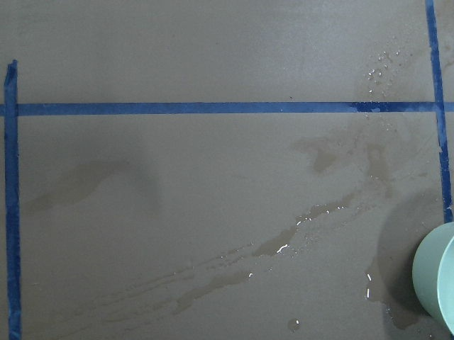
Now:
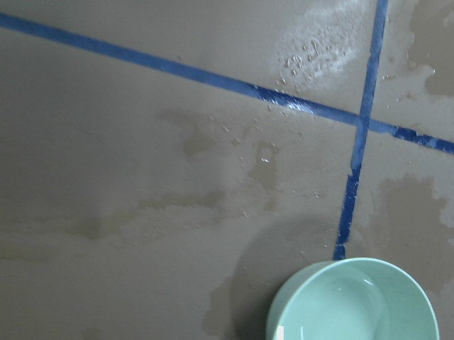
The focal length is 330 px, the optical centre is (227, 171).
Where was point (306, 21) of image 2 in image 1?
[375, 38]
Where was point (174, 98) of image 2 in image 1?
[297, 131]
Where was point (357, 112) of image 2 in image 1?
[433, 100]
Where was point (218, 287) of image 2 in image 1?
[369, 266]
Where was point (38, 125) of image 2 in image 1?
[208, 182]
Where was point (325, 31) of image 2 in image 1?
[391, 40]
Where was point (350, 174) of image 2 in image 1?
[440, 151]
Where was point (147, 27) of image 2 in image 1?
[260, 81]
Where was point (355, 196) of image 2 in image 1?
[448, 168]
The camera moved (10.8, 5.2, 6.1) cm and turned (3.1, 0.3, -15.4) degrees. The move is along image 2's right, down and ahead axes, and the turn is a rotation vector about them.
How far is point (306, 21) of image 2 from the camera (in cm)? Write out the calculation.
Same point in image 1: (375, 38)
Lens distortion: small
Without the rotation = (375, 38) rotated by (-3.1, -0.3, 15.4) degrees = (398, 101)
Shift in x = 398 − 306 = 92 px
Pixels from centre = 398 − 227 = 171 px
Depth = (focal length × move right − pixels from centre × move ahead) ÷ shift = (330 × 10.8 − 171 × 6.1) ÷ 92 = (3564 − 1043.1) ÷ 92 = 2520.9 ÷ 92 = 27.4 cm
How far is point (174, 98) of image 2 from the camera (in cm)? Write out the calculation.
Same point in image 1: (297, 131)
Lens distortion: small
Without the rotation = (297, 131) rotated by (-3.1, -0.3, 15.4) degrees = (301, 168)
Shift in x = 301 − 174 = 127 px
Pixels from centre = 301 − 227 = 74 px
Depth = (focal length × move right − pixels from centre × move ahead) ÷ shift = (330 × 10.8 − 74 × 6.1) ÷ 127 = (3564 − 451.4) ÷ 127 = 3112.6 ÷ 127 = 24.5 cm
